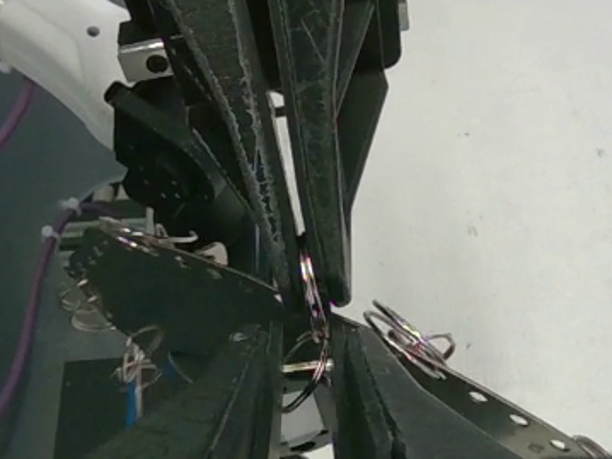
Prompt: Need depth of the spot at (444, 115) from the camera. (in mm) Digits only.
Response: 572

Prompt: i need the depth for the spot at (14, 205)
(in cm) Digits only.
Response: 54.9

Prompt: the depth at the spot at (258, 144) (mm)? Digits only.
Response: 146

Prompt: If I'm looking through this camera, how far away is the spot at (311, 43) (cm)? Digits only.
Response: 14.5

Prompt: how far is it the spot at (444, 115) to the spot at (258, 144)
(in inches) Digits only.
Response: 17.6

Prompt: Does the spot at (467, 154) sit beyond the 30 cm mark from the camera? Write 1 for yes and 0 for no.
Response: 1

